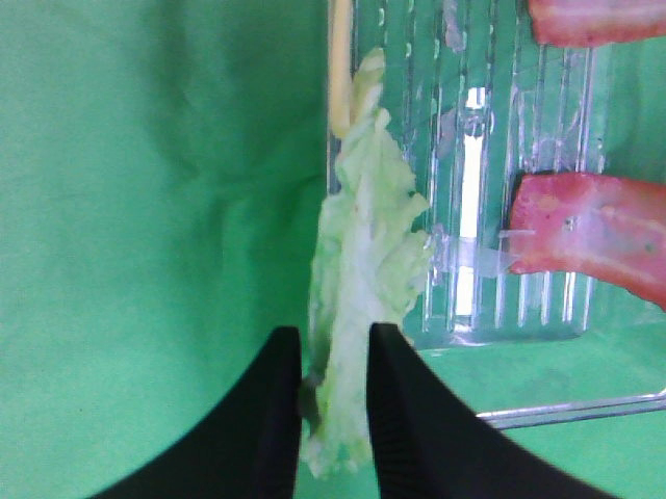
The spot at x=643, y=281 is 3.0cm above the table.
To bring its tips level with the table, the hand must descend 8.2cm.
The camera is 19.3cm above the table.
